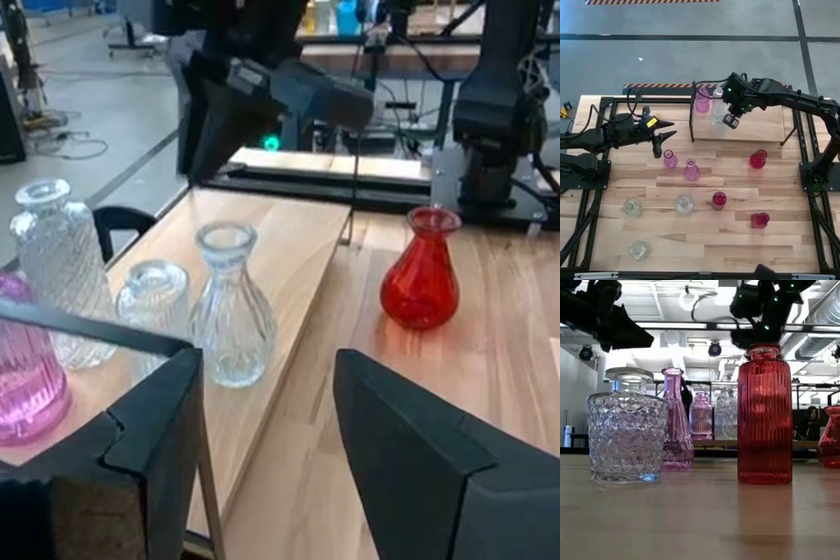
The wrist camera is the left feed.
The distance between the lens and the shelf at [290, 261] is 48.8 cm.
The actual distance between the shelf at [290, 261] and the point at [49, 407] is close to 25.7 cm.
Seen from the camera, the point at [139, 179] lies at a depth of 290.7 cm.
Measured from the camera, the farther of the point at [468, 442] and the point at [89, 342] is the point at [89, 342].
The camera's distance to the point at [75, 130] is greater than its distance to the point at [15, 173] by 65.6 cm.
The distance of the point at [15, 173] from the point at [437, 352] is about 324.3 cm.
